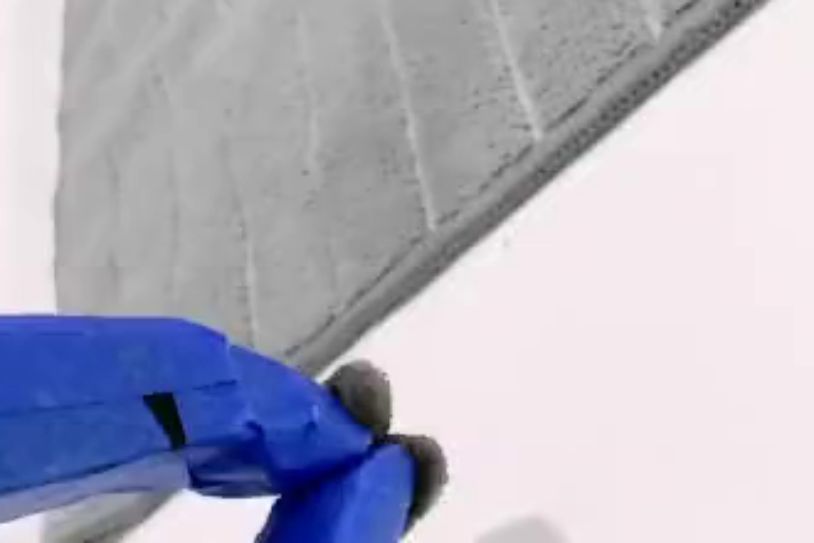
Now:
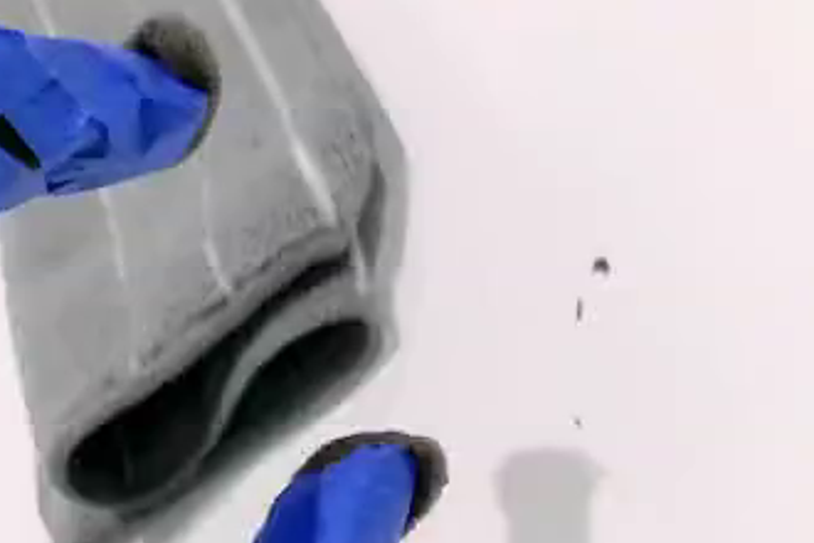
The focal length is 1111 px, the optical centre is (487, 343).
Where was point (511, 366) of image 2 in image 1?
[725, 176]
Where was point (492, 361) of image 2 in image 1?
[698, 170]
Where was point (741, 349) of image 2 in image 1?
out of view
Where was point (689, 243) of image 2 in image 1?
out of view
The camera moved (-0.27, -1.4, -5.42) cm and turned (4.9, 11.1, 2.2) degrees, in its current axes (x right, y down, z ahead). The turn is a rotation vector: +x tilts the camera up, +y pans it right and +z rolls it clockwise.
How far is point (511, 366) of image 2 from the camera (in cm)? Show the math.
Match in image 1: (725, 176)
Lens distortion: small
With the camera's turn undone = (725, 176) rotated by (-4.9, -11.1, -2.2) degrees = (500, 270)
Parallax in y = 270 - 366 = -96 px
Pixels from centre = 270 - 343 = -73 px
Depth = (focal length × move down - pixels from centre × move ahead) / parallax = (1111 × (-1.4) - (-73) × (-5.42)) / (-96) = (-1555.4 - 395.66) / (-96) = -1951.06 / (-96) = 20.3 cm
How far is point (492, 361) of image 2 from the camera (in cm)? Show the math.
Match in image 1: (698, 170)
Lens distortion: small
With the camera's turn undone = (698, 170) rotated by (-4.9, -11.1, -2.2) degrees = (474, 265)
Parallax in y = 265 - 361 = -96 px
Pixels from centre = 265 - 343 = -78 px
Depth = (focal length × move down - pixels from centre × move ahead) / parallax = (1111 × (-1.4) - (-78) × (-5.42)) / (-96) = (-1555.4 - 422.76) / (-96) = -1978.16 / (-96) = 20.6 cm
